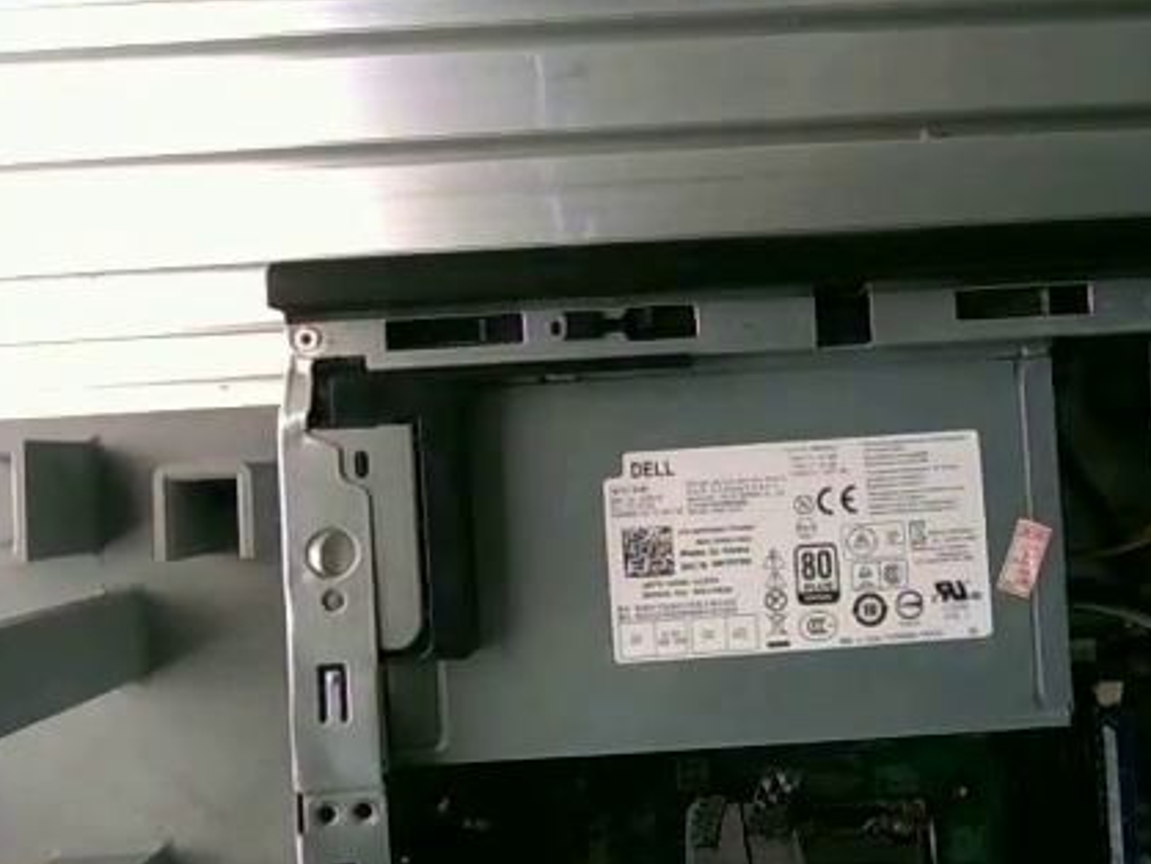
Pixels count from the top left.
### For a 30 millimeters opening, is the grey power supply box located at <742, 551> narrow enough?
No

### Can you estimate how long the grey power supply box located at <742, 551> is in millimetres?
118 millimeters

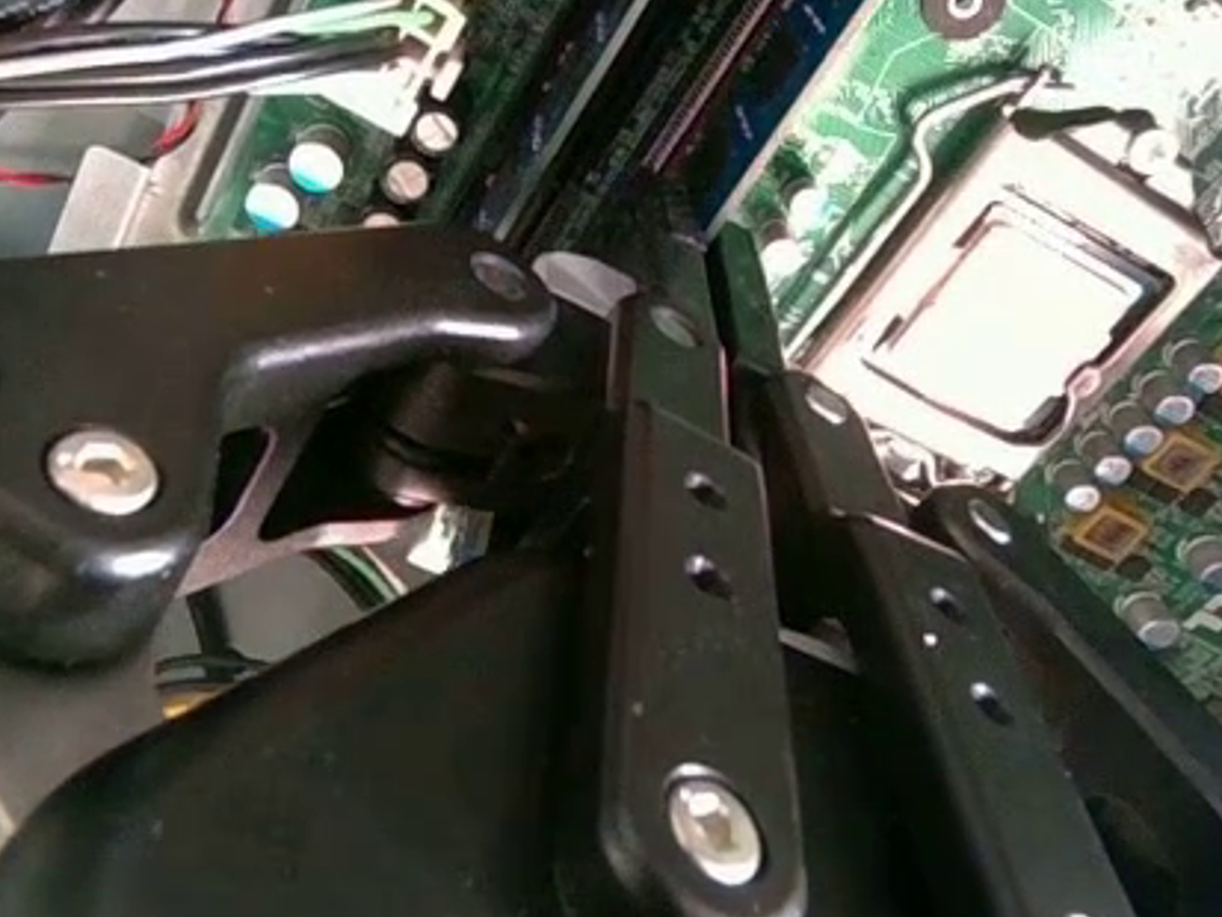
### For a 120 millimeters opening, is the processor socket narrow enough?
Yes

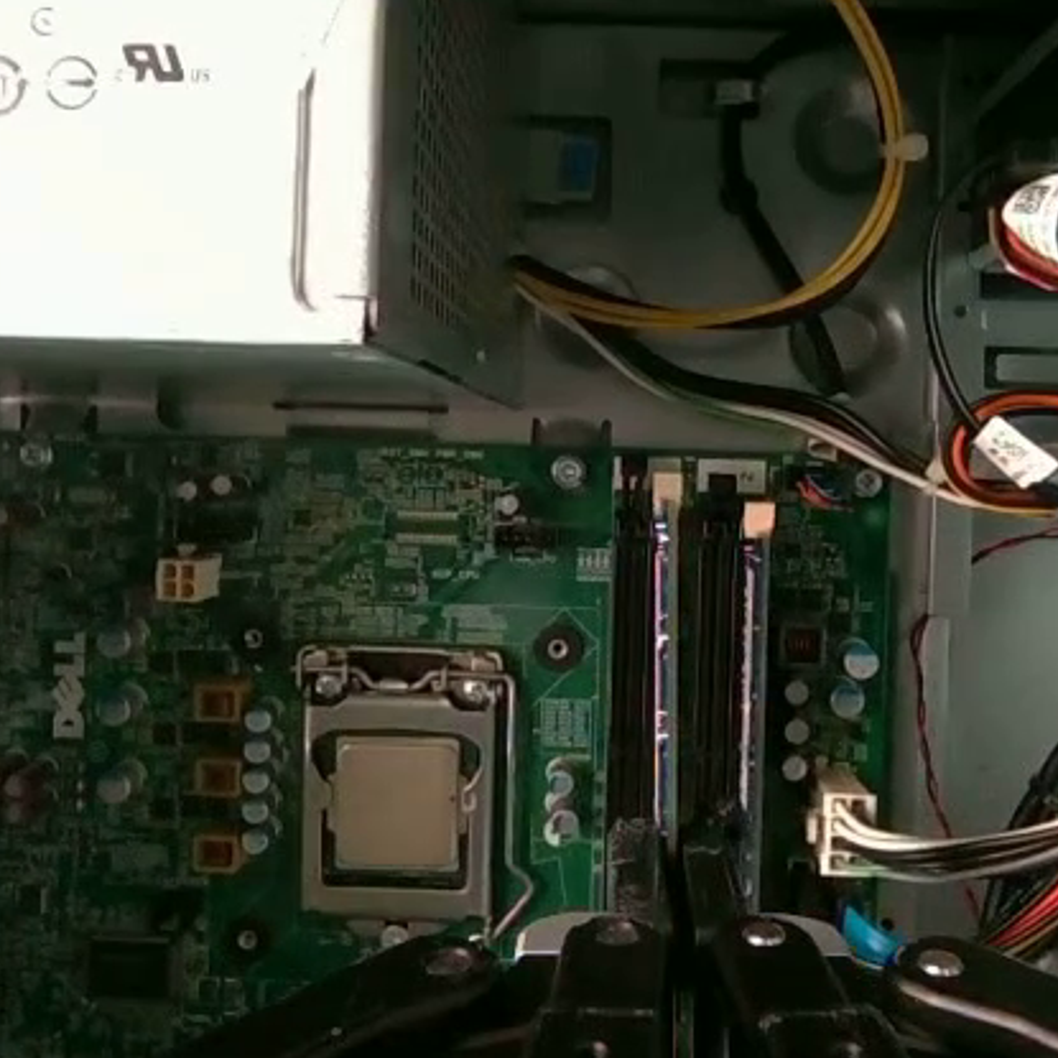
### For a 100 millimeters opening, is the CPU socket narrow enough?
Yes

